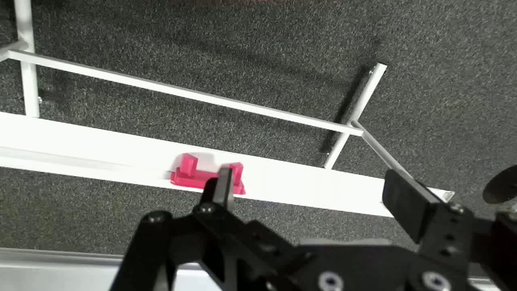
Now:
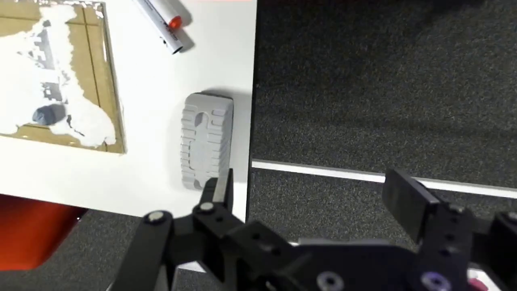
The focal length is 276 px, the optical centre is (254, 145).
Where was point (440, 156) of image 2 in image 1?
[272, 90]
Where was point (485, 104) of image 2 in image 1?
[308, 46]
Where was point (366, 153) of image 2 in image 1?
[209, 79]
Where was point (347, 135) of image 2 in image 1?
[190, 58]
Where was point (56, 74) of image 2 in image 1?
out of view
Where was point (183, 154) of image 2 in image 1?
out of view
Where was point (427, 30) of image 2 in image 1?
out of view
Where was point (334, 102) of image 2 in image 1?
[176, 17]
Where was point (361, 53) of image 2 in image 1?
out of view
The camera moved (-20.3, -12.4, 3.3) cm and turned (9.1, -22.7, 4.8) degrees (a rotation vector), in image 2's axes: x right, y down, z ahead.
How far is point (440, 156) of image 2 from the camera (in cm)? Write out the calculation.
Same point in image 1: (272, 90)
Lens distortion: small
Corrected for the turn = (272, 90) rotated by (-9.1, 22.7, -4.8) degrees = (386, 125)
Shift in x = 386 - 440 = -54 px
Pixels from centre = 386 - 254 = 132 px
Depth = (focal length × move right - pixels from centre × move ahead) / shift = (276 × (-20.3) - 132 × 3.3) / (-54) = (-5602.8 - 435.6) / (-54) = -6038.4 / (-54) = 111.8 cm
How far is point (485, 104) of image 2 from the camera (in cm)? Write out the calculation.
Same point in image 1: (308, 46)
Lens distortion: small
Corrected for the turn = (308, 46) rotated by (-9.1, 22.7, -4.8) degrees = (424, 72)
Shift in x = 424 - 485 = -61 px
Pixels from centre = 424 - 254 = 170 px
Depth = (focal length × move right - pixels from centre × move ahead) / shift = (276 × (-20.3) - 170 × 3.3) / (-61) = (-5602.8 - 561) / (-61) = -6163.8 / (-61) = 101.0 cm
